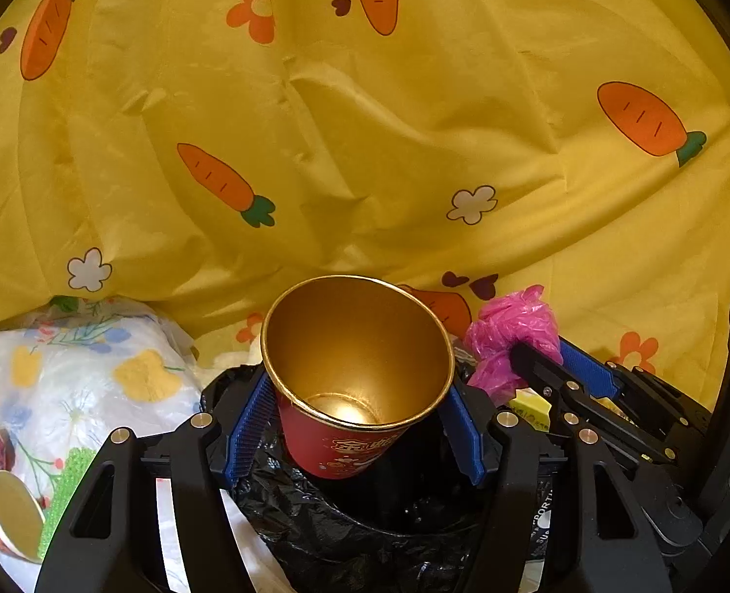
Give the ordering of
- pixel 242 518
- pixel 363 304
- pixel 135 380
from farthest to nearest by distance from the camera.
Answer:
pixel 135 380 → pixel 242 518 → pixel 363 304

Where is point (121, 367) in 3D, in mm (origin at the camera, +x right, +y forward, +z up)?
(-254, 229, -78)

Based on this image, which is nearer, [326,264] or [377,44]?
[377,44]

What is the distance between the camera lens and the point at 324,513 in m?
0.134

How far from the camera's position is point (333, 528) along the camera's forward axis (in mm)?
133

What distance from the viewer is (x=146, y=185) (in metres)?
0.295

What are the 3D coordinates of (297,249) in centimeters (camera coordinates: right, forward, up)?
(-9.4, 40.3, 6.6)

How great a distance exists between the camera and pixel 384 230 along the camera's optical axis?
15.18 inches

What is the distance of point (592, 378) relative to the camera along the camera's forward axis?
12.6 centimetres

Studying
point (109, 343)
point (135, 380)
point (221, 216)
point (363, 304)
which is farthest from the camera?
point (221, 216)

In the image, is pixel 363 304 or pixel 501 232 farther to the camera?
pixel 501 232

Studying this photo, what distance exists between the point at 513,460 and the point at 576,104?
0.362m

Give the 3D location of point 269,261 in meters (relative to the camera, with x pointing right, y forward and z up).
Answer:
(-0.147, 0.439, 0.054)

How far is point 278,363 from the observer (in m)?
0.115

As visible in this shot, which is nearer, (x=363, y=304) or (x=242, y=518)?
(x=363, y=304)

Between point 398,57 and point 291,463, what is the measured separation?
372mm

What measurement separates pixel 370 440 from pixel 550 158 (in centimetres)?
35.3

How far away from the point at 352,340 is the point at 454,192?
249mm

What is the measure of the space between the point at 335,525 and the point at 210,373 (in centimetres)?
25.3

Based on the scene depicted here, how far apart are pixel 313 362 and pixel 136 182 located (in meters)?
0.351

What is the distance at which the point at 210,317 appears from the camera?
1.478 feet

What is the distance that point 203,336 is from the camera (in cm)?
45.9

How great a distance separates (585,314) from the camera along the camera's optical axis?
0.994 feet
